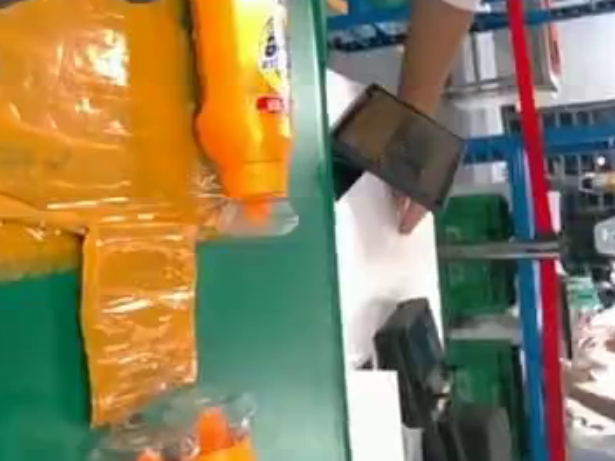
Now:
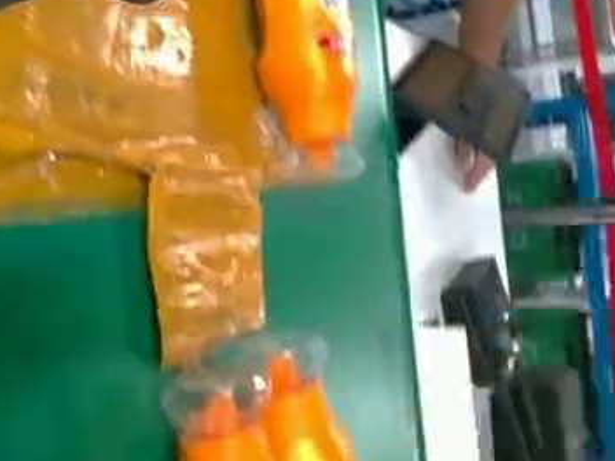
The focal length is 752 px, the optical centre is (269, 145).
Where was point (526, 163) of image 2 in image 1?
[465, 197]
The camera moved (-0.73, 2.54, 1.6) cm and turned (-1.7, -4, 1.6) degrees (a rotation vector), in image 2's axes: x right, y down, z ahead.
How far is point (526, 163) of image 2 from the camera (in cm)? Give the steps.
Same point in image 1: (465, 197)
Lens distortion: small
Without the rotation = (465, 197) rotated by (1.7, 4, -1.6) degrees = (523, 169)
Disparity in y = 169 - 163 = 6 px, too small to triangulate
Depth ≈ 239.3 cm
